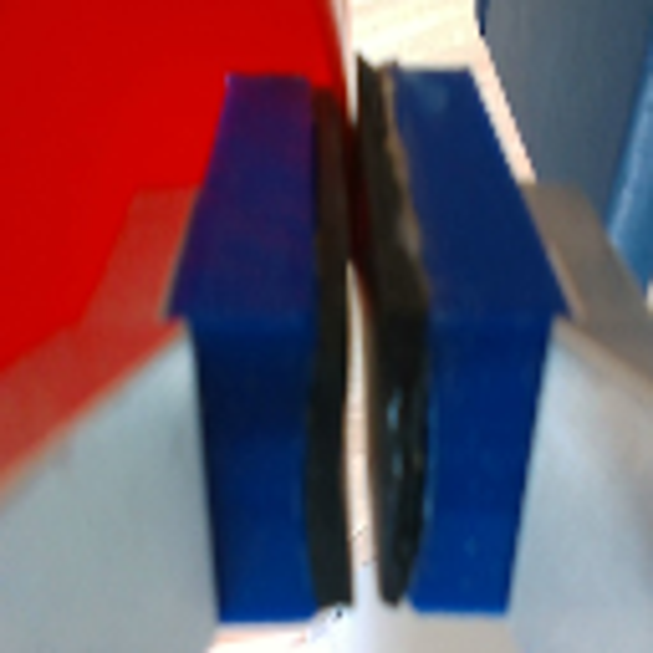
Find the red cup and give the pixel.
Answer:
(114, 181)

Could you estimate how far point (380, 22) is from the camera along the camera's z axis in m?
0.294

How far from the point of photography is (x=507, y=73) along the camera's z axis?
236 millimetres

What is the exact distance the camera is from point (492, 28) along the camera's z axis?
0.254 m

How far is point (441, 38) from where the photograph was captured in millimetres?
298

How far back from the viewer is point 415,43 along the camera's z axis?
299mm

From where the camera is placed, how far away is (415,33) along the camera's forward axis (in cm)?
29.6

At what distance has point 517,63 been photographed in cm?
22.4
